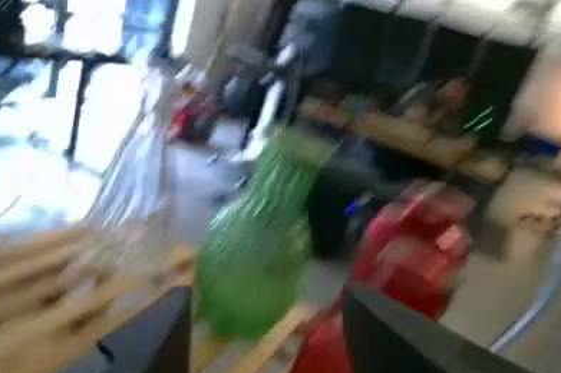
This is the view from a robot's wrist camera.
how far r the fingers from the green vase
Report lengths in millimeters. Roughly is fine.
167 mm
